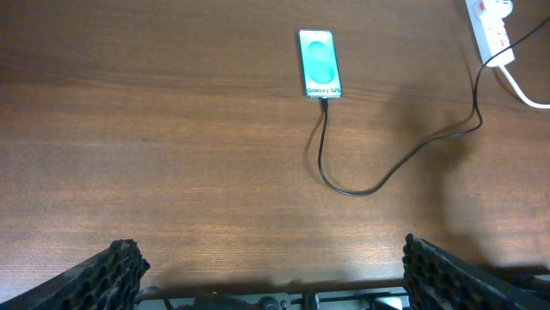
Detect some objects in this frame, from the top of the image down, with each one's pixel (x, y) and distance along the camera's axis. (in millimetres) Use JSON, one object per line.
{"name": "white plug", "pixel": [486, 16], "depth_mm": 611}
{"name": "light blue smartphone", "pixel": [320, 71], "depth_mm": 528}

